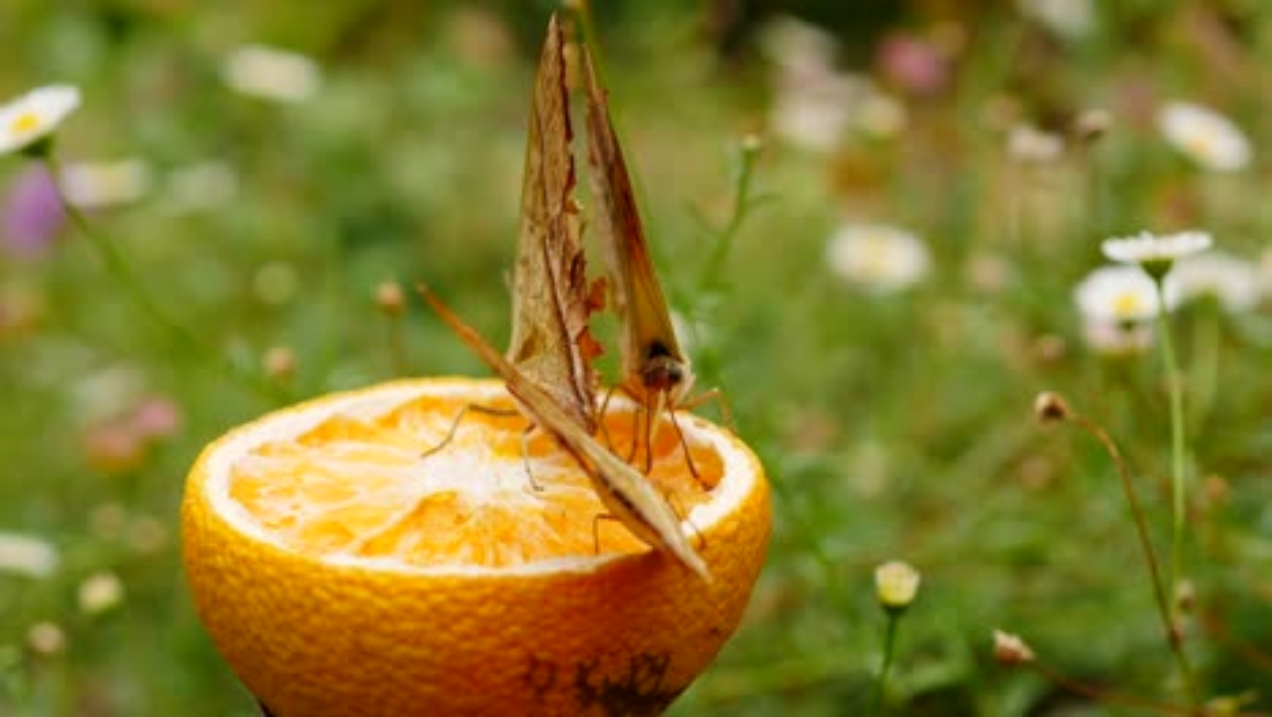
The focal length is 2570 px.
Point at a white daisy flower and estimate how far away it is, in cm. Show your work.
Position in the image: (879, 256)
Edge pixels: (827, 248), (930, 264)
Span in pixels = √((930 - 827)² + (264 - 248)²) = 104 px
Physical span ≈ 2.1 cm
Depth = focal length · physical span / span in pixels = 2570 · 2.1 / 104 = 51.9 cm
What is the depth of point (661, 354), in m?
0.293
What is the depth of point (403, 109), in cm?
67.3
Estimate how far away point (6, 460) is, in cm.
50.5
